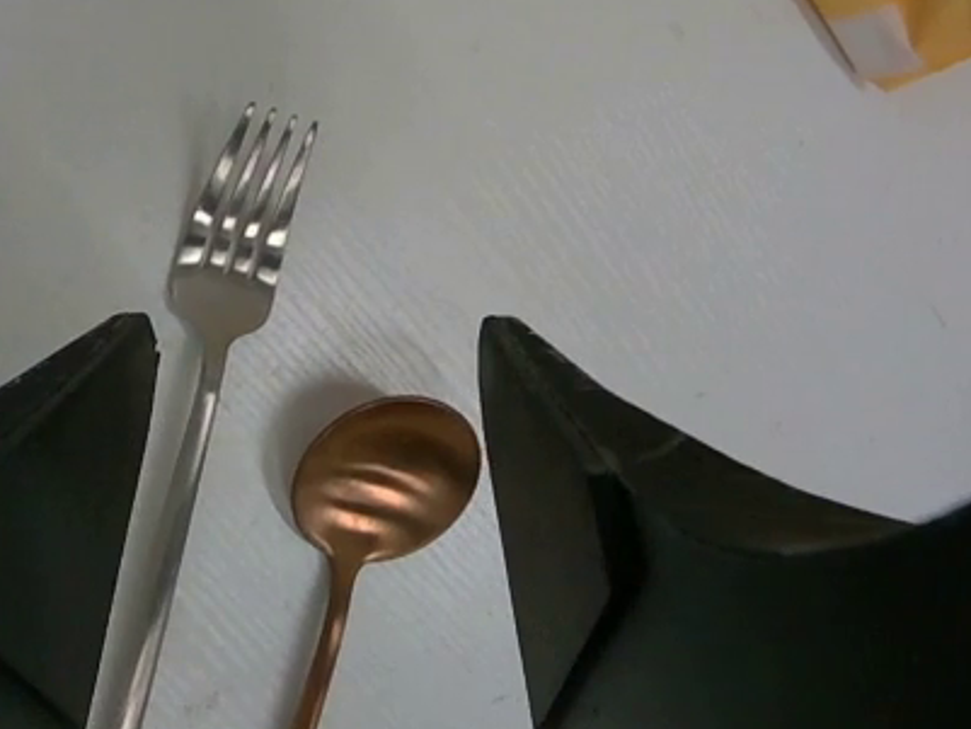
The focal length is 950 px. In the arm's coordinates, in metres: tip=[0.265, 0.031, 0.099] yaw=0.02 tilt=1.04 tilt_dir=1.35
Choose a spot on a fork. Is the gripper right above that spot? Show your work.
Fork: pixel (245, 219)
Where the gripper would land: (201, 331)
Offset right in the picture ≈ 0.010 m
Offset up in the picture ≈ 0.028 m
Picture right, in the arm's axes = (cos(yaw), sin(yaw)) = (cos(0.02), sin(0.02)) = (1.000, 0.020)
Picture up, in the arm's axes = (-sin(yaw), cos(yaw)) = (-0.020, 1.000)
Move = offset right × picture right + offset up × picture up = 0.010 × (1.000, 0.020) + 0.028 × (-0.020, 1.000) = (0.009, 0.028) m
Goal = tip + move = (0.265, 0.031) + (0.009, 0.028) = (0.274, 0.059) m
Distance to move = √(0.009² + 0.028²) = 0.029 m
Lined up (within 0.02 m)? 0.029 ≥ 0.02, so no
